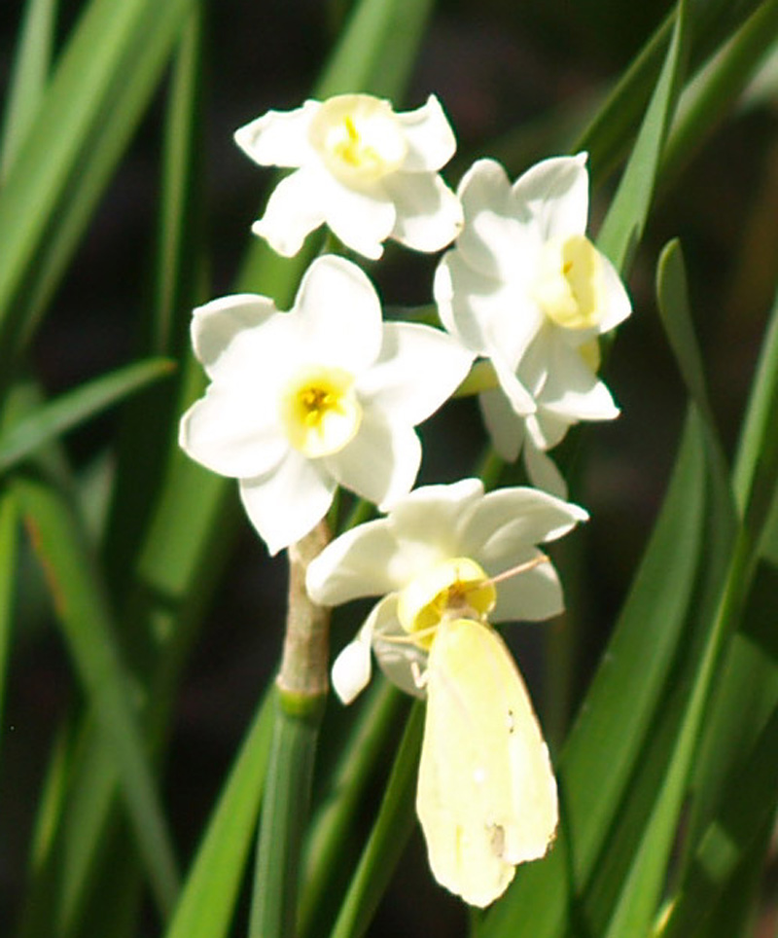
How long is the yellow butterfly please? Roughly 3.0 cm
Please, the length of the white narcissus flower at (531, 305)? Roughly 3.5 cm
Find the depth of the white flower cluster. Roughly 23.9 cm
how long the white flower cluster is? Roughly 8.8 cm
8 cm of clearance, enough for the white flower cluster? Yes
Before I do anything, I need to know how wide the yellow butterfly is. Roughly 1.4 cm
